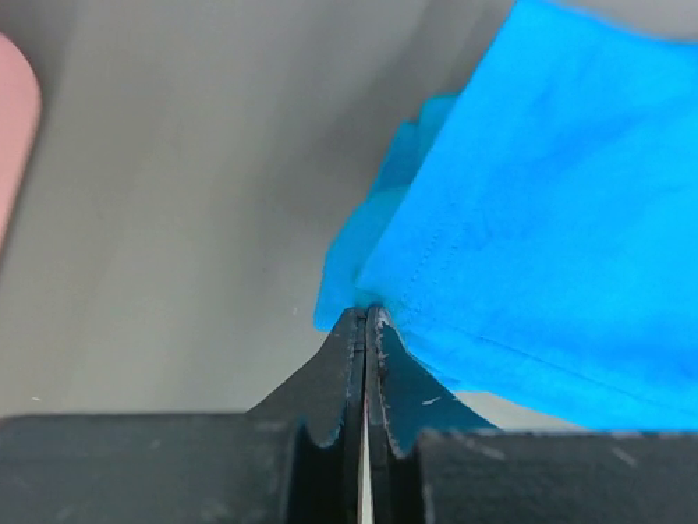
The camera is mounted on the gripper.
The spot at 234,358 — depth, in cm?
The depth of the spot at 234,358 is 22.7 centimetres.
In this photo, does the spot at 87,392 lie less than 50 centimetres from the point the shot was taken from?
Yep.
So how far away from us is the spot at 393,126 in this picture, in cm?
The estimated depth of the spot at 393,126 from the camera is 21.2 centimetres.
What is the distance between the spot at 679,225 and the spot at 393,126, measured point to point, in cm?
A straight line from the spot at 679,225 to the spot at 393,126 would be 11.9 centimetres long.
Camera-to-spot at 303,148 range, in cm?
In camera coordinates, the spot at 303,148 has a depth of 21.2 centimetres.
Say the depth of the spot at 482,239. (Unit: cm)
Relative to the camera, the spot at 482,239 sits at a depth of 20.4 centimetres.
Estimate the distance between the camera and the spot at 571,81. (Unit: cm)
Measured from the camera, the spot at 571,81 is 19.6 centimetres away.
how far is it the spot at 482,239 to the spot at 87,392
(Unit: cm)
In the real scene, the spot at 482,239 and the spot at 87,392 are separated by 17.2 centimetres, point to point.
